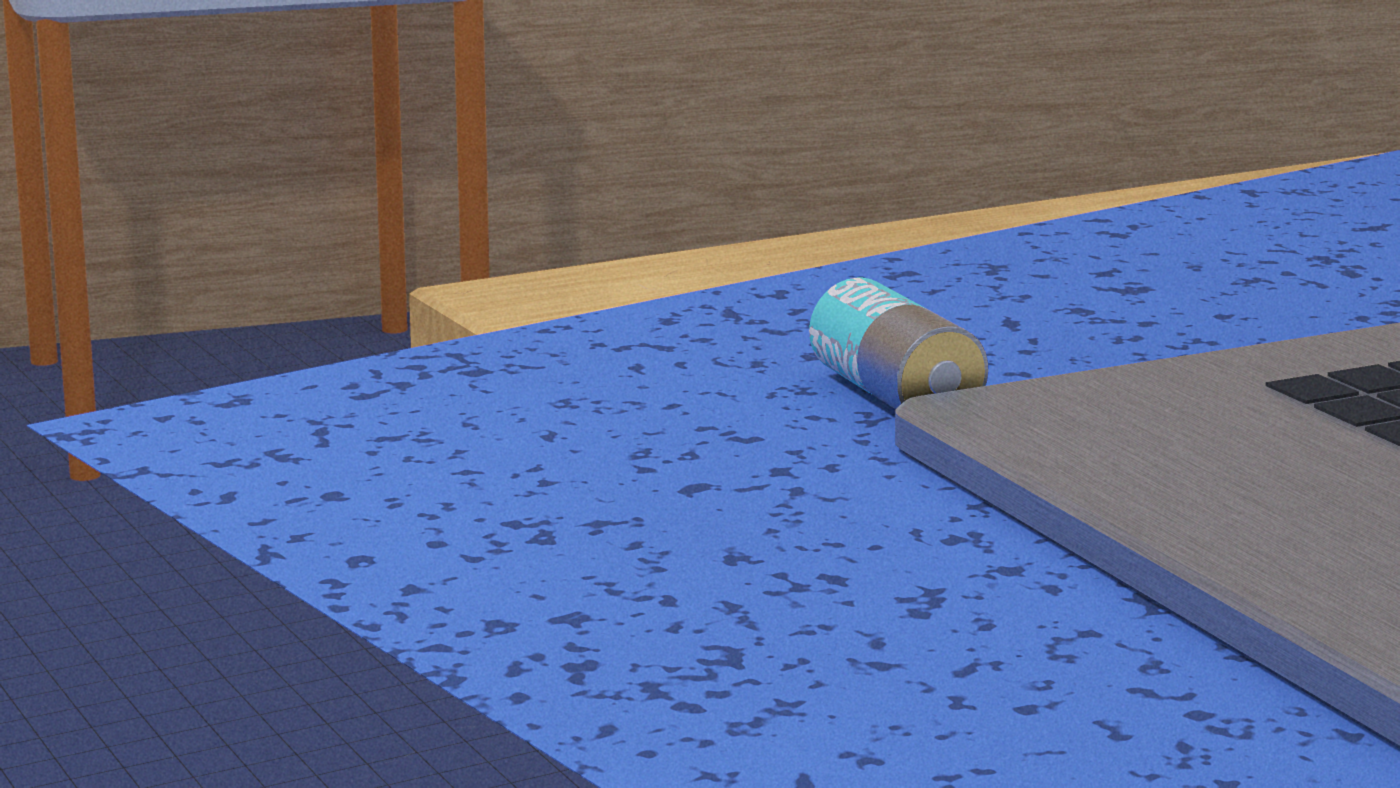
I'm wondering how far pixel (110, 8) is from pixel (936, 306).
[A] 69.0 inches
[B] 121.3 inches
A
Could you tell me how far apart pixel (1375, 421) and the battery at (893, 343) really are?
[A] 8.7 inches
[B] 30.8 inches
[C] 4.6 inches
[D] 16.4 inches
C
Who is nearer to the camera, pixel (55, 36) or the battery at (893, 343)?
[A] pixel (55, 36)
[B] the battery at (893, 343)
B
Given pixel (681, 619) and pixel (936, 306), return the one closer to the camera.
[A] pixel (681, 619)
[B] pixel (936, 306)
A
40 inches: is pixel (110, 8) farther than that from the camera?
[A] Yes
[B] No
A
